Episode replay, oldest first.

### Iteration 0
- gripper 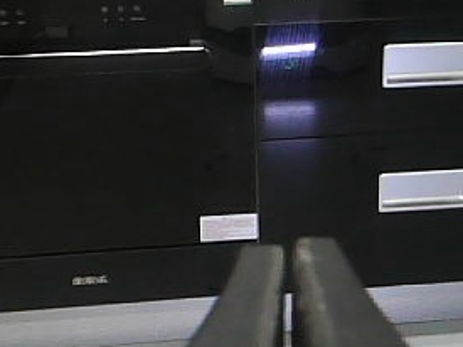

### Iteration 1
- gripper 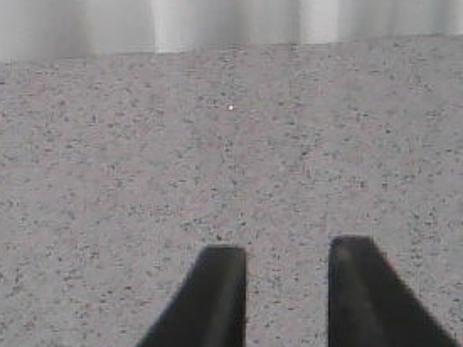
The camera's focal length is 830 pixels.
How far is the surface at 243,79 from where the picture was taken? Roughly 64 centimetres.
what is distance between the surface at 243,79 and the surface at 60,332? My estimate is 25 centimetres.
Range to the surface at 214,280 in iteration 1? The camera is 11 centimetres from the surface at 214,280 in iteration 1.
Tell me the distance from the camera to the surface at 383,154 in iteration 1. 57 centimetres from the camera.
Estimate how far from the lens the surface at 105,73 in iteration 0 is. Roughly 132 centimetres from the viewpoint.
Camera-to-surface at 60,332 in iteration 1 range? About 48 centimetres from the camera.
